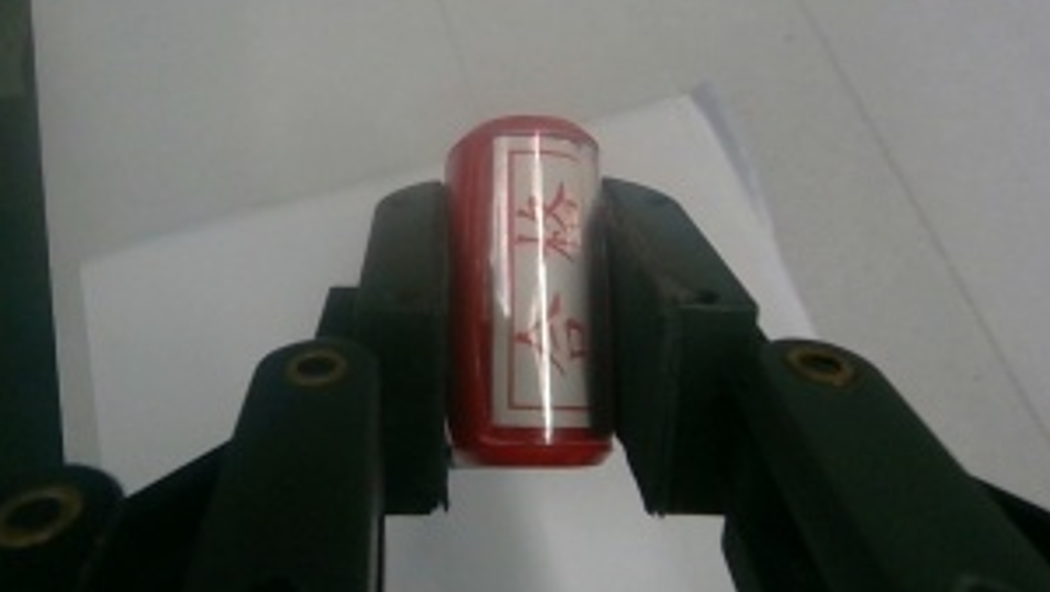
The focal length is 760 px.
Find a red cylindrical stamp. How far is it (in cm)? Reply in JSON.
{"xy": [530, 387], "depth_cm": 8.6}
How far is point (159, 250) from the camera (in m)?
0.175
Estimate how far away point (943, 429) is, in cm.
15.7
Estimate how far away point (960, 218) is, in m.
0.175
